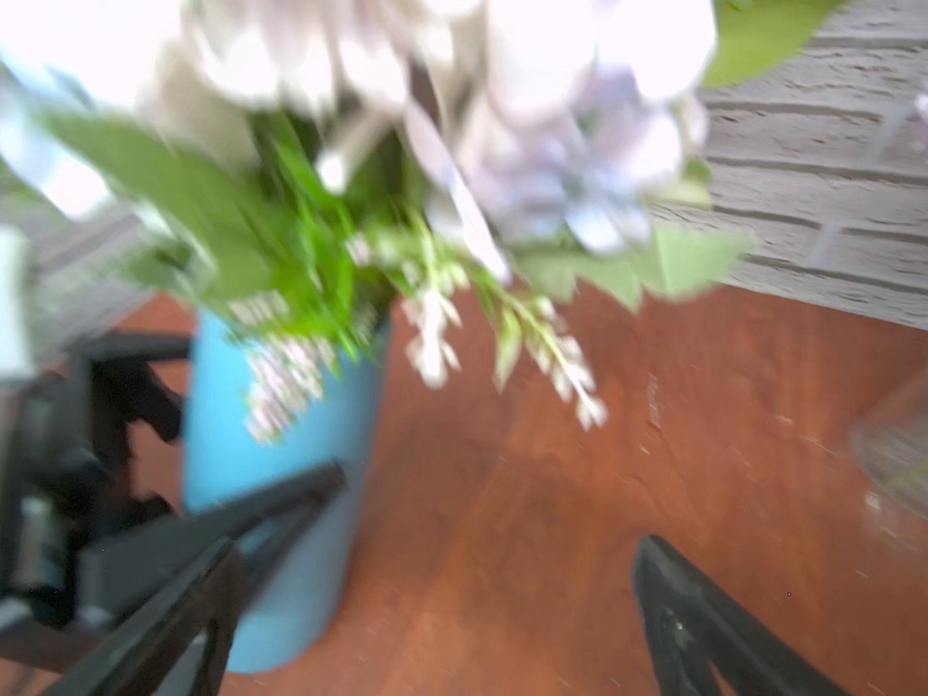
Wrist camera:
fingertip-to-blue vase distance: 11cm
